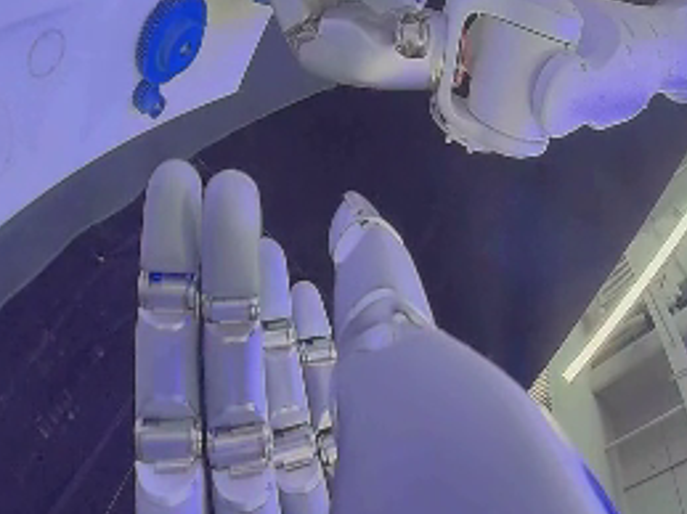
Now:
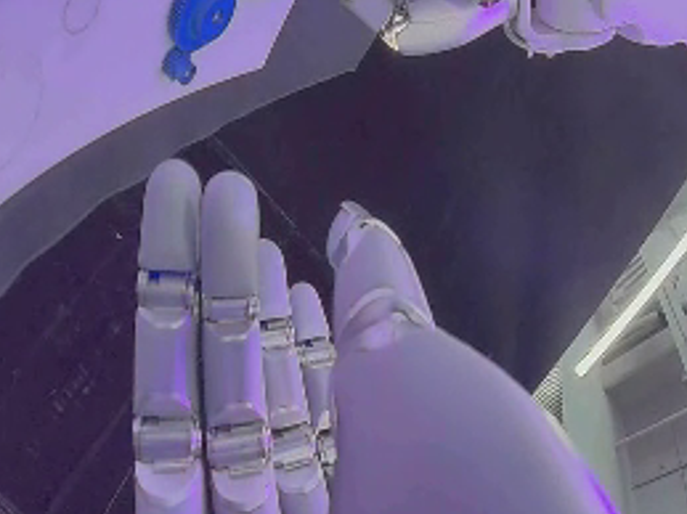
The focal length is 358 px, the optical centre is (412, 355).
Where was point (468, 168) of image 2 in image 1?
[450, 180]
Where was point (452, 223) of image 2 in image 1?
[435, 236]
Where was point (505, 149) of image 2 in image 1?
[486, 160]
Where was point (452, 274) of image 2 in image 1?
[436, 286]
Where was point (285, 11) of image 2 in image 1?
[256, 37]
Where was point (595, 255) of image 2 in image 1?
[579, 262]
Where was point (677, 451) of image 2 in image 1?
[667, 451]
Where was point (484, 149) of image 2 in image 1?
[465, 161]
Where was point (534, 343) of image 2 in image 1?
[522, 350]
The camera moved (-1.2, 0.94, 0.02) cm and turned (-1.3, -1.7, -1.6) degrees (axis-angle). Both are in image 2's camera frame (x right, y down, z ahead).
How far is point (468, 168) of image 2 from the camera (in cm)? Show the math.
Same point in image 1: (450, 180)
Lens distortion: too large to triangulate
Depth ≈ 110.1 cm
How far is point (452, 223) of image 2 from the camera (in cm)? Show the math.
Same point in image 1: (435, 236)
Lens distortion: too large to triangulate
Depth ≈ 117.3 cm
